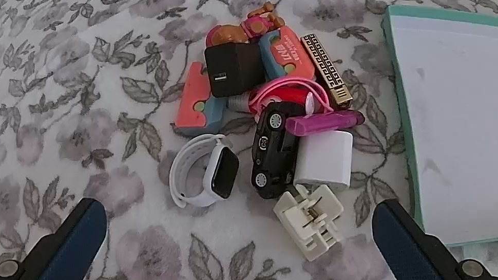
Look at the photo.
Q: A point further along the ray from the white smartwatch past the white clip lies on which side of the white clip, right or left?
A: right
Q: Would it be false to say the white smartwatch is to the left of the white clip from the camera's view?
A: no
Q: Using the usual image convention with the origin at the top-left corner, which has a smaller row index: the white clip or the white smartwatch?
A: the white smartwatch
